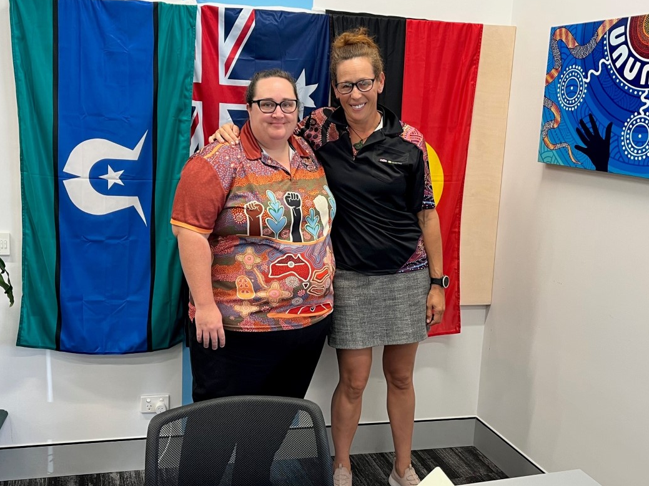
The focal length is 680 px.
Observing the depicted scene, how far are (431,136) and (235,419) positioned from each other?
170 cm

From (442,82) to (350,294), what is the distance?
1.00 metres

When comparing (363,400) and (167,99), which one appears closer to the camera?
(167,99)

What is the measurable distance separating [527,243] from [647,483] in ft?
3.36

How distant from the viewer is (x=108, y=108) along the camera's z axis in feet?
8.13

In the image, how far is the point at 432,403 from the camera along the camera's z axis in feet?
10.4

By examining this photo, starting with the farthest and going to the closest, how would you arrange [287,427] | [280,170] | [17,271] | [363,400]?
1. [363,400]
2. [17,271]
3. [280,170]
4. [287,427]

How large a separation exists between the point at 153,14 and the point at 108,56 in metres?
0.23

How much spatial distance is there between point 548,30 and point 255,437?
2011 millimetres

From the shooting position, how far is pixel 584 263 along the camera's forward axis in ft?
8.18

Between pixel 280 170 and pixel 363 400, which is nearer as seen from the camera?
pixel 280 170

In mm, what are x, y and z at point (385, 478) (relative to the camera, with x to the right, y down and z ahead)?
(260, 1010, 2902)

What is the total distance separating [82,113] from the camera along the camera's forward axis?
246cm

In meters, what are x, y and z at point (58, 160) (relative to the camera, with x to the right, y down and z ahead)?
(-0.98, -0.30, 2.47)

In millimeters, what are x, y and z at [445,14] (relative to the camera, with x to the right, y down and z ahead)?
(503, -957, 2821)

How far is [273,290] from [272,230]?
0.19 m

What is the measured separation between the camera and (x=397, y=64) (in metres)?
2.73

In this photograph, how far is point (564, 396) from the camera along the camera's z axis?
8.62ft

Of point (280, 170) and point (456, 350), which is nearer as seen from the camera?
point (280, 170)

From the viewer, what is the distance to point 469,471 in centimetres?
298

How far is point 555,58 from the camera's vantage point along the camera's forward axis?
2.55 m

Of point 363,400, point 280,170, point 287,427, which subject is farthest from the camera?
point 363,400

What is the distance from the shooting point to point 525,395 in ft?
9.46
